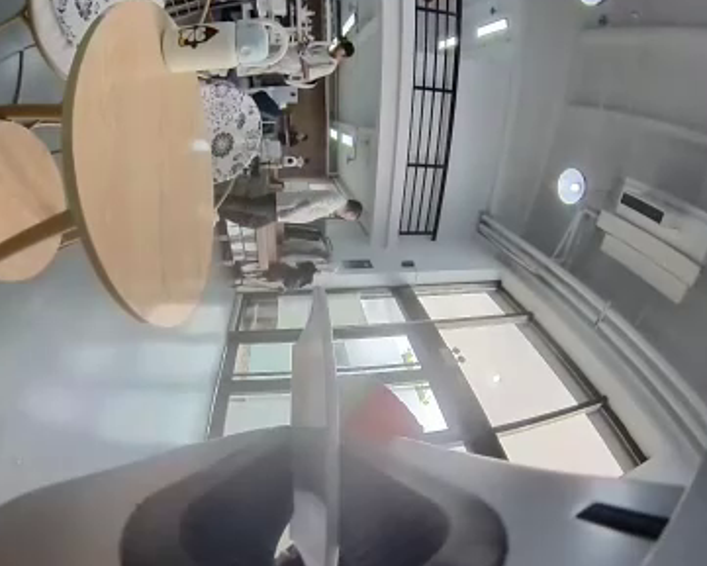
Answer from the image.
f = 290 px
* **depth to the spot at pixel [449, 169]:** 4.72 m
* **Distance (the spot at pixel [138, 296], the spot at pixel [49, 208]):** 0.51 m
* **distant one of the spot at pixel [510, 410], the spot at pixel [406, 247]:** The spot at pixel [406, 247]
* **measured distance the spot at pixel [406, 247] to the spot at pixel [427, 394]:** 2.59 m
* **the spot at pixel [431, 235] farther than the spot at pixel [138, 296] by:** 5.01 m
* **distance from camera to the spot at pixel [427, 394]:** 2.97 m
